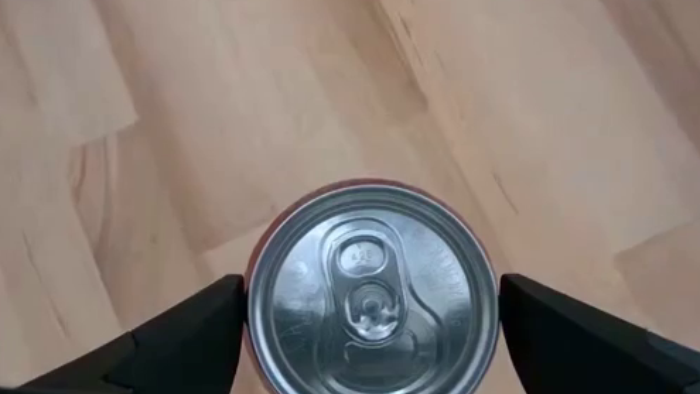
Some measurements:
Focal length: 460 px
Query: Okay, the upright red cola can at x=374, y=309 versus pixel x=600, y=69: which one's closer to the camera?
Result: the upright red cola can at x=374, y=309
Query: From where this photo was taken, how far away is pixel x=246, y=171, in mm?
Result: ~231 mm
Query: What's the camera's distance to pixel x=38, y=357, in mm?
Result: ~211 mm
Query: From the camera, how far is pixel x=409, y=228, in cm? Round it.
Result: ~10 cm
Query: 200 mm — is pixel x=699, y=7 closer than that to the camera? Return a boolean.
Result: false
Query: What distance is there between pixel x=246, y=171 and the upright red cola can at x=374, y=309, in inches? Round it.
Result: ~6 in
